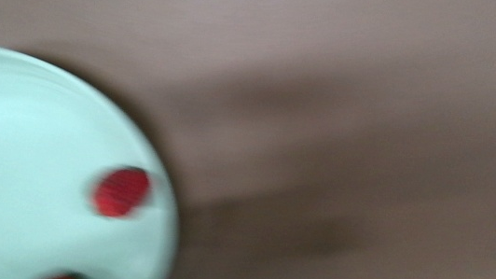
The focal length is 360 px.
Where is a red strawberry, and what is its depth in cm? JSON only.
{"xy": [121, 190], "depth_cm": 21.1}
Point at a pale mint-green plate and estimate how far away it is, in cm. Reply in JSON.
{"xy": [40, 134], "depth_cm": 22.3}
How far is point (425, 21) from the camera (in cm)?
20.7
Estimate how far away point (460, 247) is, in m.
0.252
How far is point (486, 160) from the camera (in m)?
0.232
